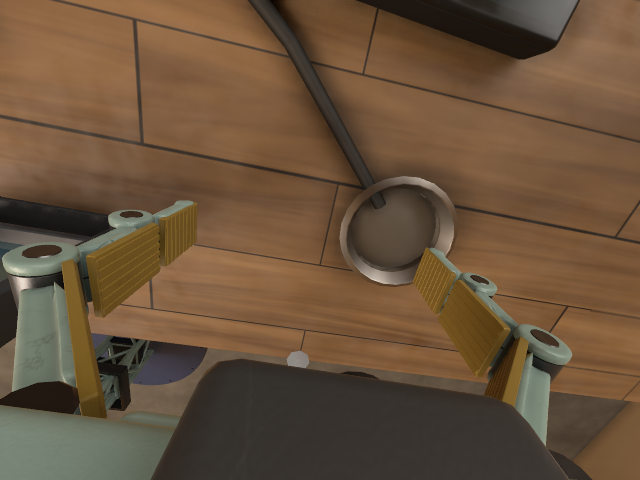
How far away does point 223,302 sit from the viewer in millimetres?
297

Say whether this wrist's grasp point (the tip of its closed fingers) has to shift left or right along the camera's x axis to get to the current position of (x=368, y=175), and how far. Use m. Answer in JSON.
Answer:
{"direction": "right", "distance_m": 0.050}

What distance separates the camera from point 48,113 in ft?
0.715

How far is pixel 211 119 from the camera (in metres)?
0.223

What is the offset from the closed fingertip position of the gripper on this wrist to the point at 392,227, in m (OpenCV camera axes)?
(0.079, -0.016, 0.055)

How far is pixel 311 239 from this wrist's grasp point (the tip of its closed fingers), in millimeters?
64

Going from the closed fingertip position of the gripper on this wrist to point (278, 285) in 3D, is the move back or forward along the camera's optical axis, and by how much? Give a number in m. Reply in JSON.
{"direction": "forward", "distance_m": 0.084}

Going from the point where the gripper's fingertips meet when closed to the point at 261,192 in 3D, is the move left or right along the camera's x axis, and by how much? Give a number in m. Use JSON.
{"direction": "left", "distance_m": 0.049}

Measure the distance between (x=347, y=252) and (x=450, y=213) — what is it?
98 millimetres

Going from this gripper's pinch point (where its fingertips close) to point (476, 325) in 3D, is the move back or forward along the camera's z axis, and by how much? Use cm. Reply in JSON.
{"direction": "back", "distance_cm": 6.7}

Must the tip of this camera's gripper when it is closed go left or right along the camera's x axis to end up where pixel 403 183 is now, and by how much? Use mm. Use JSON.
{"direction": "right", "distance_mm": 78}

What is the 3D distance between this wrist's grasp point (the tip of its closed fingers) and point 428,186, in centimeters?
11.3

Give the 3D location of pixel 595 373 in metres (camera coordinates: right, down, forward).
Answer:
(0.379, 0.184, 0.358)

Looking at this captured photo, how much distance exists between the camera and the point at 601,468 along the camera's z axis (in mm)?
1644

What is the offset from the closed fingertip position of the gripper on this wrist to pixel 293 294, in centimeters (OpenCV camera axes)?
(-2.3, 5.9, 9.0)

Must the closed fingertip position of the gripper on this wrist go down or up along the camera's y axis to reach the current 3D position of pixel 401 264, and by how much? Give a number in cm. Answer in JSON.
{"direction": "down", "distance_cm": 2.3}

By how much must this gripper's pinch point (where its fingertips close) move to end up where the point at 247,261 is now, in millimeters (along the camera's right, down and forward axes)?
(-71, 20, 72)

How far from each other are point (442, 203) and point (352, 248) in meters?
0.092

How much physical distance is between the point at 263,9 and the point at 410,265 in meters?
0.247

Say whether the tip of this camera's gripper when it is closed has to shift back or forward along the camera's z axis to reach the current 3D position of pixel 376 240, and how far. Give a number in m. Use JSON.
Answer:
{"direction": "forward", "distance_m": 0.060}
